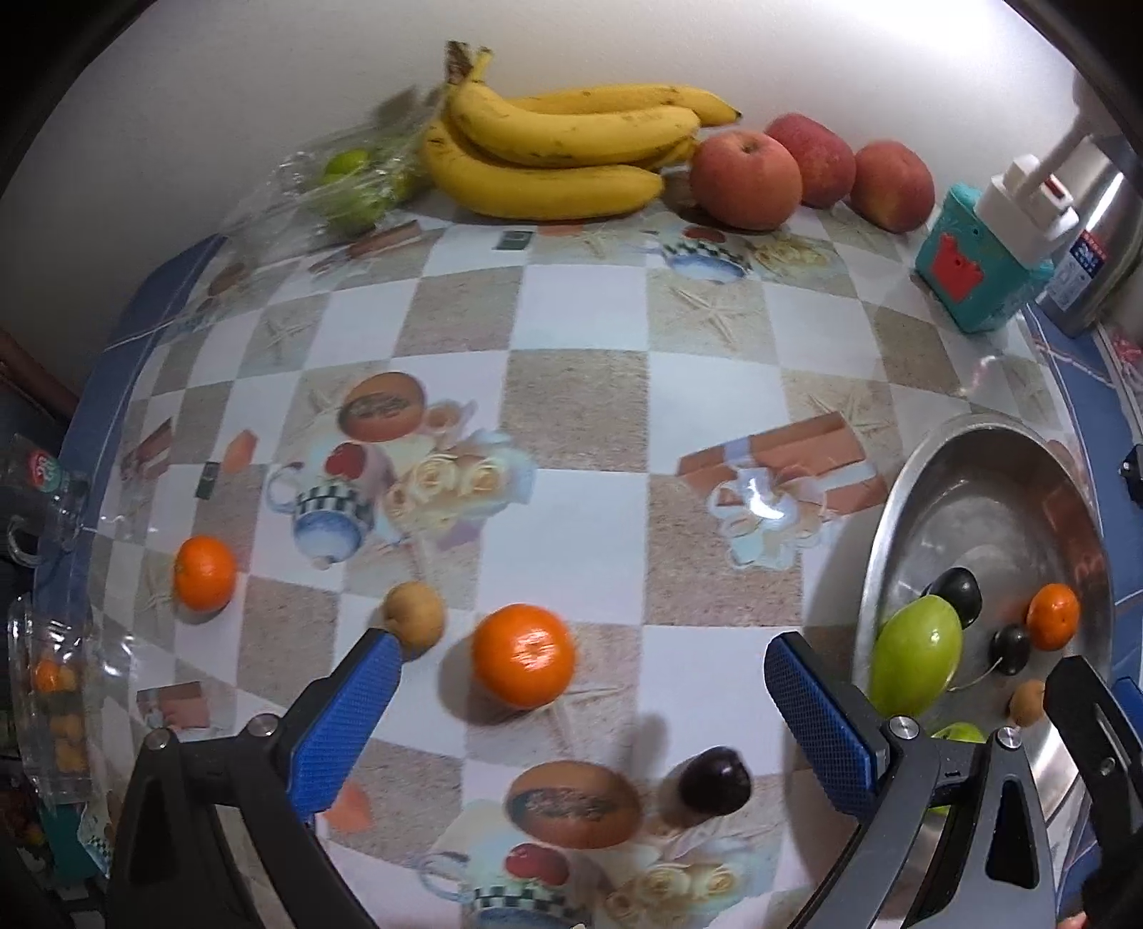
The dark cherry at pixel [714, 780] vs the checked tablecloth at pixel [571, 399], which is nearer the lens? The dark cherry is in front.
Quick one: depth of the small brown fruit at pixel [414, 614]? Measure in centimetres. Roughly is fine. It's roughly 15 centimetres from the lens.
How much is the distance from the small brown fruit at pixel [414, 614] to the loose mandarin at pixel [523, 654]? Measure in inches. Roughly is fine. About 2 inches.
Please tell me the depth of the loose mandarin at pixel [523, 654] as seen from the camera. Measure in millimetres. 134 millimetres or so.
